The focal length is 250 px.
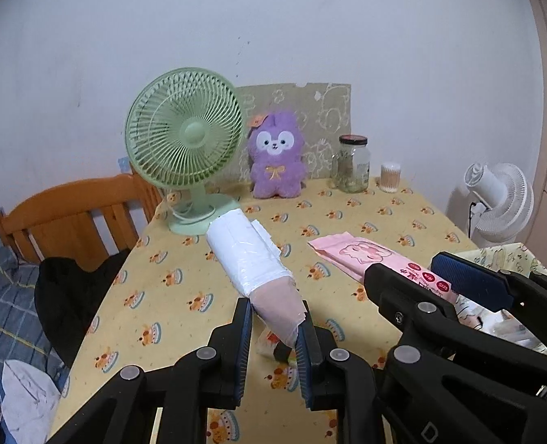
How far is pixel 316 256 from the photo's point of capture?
1.338 feet

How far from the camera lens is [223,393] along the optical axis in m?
0.06

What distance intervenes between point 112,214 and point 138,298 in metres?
0.48

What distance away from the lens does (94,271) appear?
0.75 metres

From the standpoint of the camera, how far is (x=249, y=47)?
1.741 feet

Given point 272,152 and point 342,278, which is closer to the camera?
point 342,278

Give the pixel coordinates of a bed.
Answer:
(2,303)

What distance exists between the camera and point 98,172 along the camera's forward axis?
0.64 metres

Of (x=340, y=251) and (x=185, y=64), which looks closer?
(x=340, y=251)

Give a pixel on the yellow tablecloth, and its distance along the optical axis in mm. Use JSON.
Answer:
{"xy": [169, 315], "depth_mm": 313}

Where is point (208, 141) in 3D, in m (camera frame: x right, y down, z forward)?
(-0.108, -0.135, 0.397)

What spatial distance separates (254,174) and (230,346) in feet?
1.82

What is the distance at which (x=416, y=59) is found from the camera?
545mm

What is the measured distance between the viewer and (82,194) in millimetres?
634

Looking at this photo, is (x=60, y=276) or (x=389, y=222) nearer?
(x=389, y=222)

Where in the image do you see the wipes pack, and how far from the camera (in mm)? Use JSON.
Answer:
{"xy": [352, 254], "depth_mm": 136}

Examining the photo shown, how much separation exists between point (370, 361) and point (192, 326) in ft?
0.74

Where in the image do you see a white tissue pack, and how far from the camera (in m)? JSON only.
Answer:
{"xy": [246, 254], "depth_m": 0.133}

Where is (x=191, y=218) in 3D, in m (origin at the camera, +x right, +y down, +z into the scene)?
(-0.171, -0.009, 0.510)

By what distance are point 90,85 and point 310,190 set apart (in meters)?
0.72

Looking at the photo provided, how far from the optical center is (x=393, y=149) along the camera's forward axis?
2.252 ft
